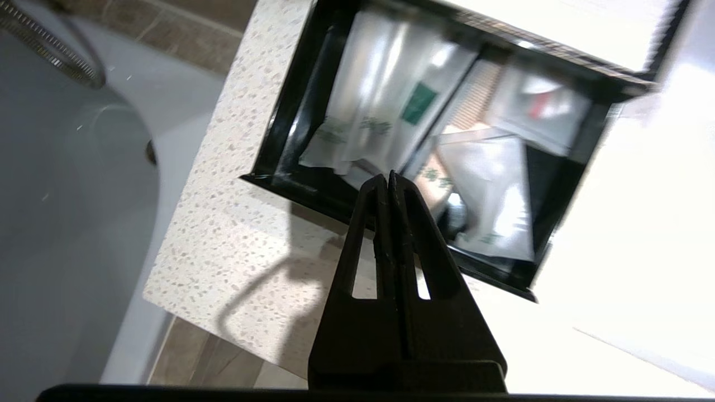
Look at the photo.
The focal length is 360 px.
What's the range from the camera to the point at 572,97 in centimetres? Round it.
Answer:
24
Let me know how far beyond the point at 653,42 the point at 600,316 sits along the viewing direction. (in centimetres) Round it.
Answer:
7
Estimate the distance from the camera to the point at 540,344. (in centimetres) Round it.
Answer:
27
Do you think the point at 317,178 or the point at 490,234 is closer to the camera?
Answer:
point at 490,234
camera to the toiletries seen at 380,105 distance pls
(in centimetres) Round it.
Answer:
26
